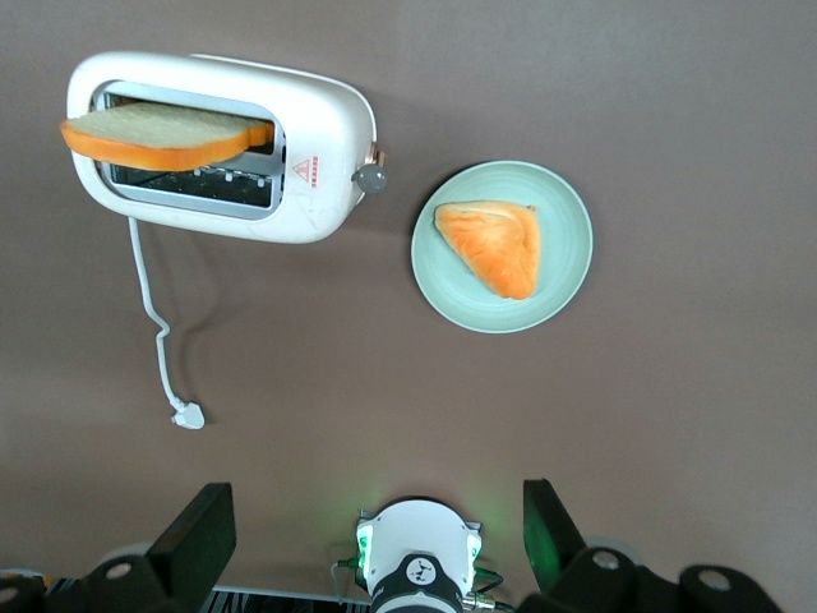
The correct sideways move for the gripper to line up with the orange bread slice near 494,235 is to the right.
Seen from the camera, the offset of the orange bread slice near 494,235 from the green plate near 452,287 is 1.5 inches right, 2.1 inches up and 2.6 inches back.
